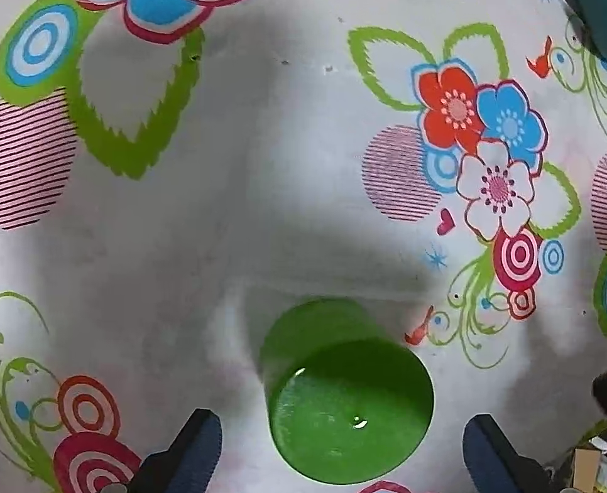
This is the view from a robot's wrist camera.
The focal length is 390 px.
> which of the spot at pixel x=194, y=227 and the green cup at x=345, y=396 does the camera see from farther away
1: the green cup at x=345, y=396
2: the spot at pixel x=194, y=227
2
> From this vantage point, how far off is the spot at pixel x=176, y=427?
1: 0.28 metres
2: 0.07 metres
3: 0.03 metres
4: 0.14 metres
4
> How far is the green cup at x=345, y=396 away from the spot at pixel x=276, y=42?
1: 0.13 metres
2: 0.08 metres
3: 0.32 metres
4: 0.20 metres
1
> What's the z-distance of the spot at pixel x=438, y=32 from the camera?
1: 0.31 metres
2: 0.14 metres
3: 0.07 metres
4: 0.68 metres
2
